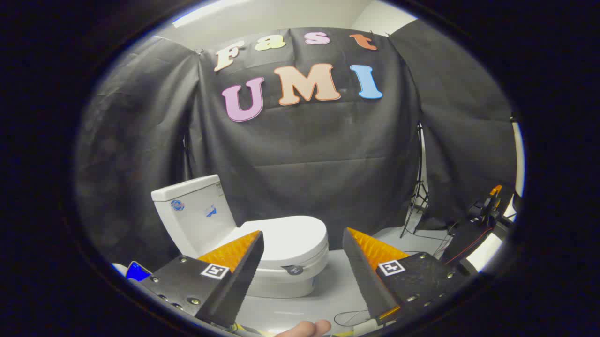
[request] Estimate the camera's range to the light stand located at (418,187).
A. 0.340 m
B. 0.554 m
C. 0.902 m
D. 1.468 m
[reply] C
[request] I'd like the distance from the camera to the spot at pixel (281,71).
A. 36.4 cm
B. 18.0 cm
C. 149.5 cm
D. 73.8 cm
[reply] D
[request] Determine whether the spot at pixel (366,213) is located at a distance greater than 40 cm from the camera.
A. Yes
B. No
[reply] A
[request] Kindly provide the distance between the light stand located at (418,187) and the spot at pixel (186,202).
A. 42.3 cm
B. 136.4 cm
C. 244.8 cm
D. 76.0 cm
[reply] B
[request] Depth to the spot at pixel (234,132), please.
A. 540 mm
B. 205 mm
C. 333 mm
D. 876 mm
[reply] D
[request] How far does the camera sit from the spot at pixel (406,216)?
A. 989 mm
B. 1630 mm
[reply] A
